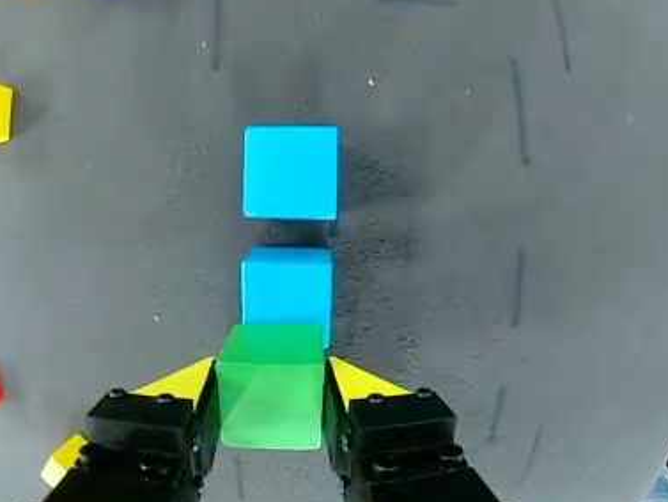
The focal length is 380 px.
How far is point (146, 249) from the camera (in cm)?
15.8
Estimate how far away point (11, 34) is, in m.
0.16
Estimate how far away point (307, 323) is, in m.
0.12
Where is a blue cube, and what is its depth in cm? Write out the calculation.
Location: (291, 160)
Endpoints: (290, 126), (290, 219)
Size in pixels = 219 - 126 = 93 px
Actual size ≈ 2.9 cm
Distance from the camera = focal length × actual size / size in pixels = 380 × 2.9 / 93 = 11.8 cm
